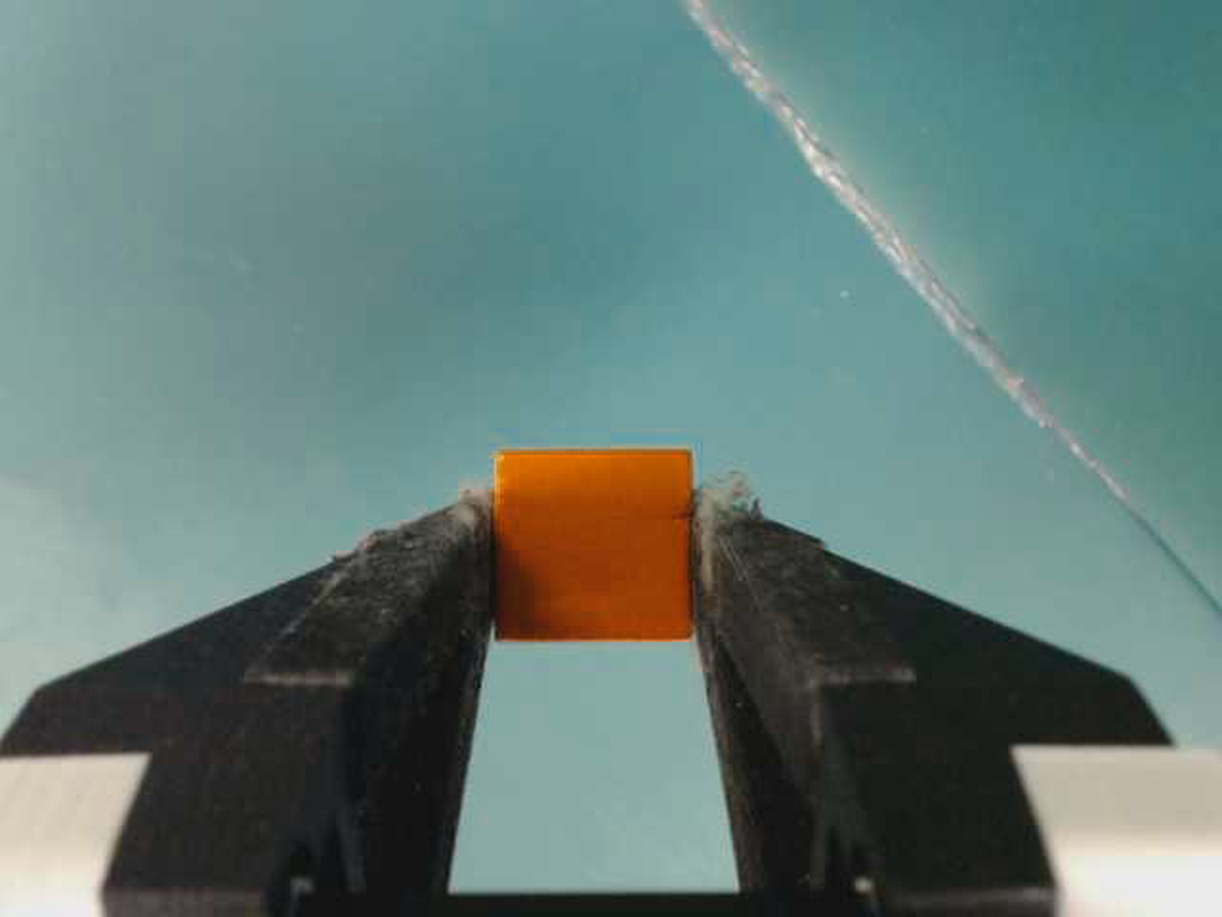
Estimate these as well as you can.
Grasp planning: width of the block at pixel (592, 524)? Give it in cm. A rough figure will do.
My estimate is 2 centimetres.
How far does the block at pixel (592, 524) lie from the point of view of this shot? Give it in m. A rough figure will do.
That's 0.14 metres.
